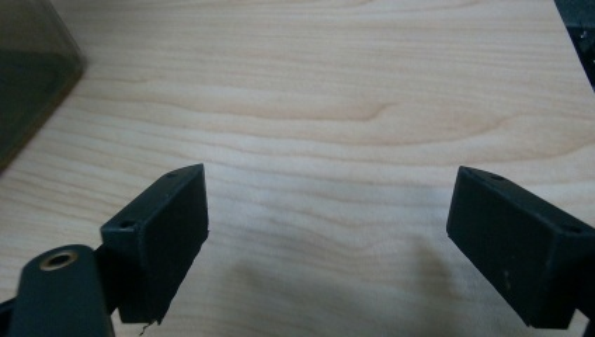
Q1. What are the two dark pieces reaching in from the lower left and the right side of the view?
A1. Your gripper's jaws

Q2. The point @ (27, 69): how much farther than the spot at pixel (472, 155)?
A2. 2.6 cm

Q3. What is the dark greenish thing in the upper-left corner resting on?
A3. It is resting on a pale surface with a wood-grain pattern.

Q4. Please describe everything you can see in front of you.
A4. I see a pale wood-grain surface filling most of the view, with my two black gripper jaws open above it. Between the jaws there is nothing but the bare surface. A dark greenish object with a straight-edged corner is partly visible at the upper left, and something dark lies past the surface's edge at the upper right.

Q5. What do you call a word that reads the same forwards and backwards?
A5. A palindrome

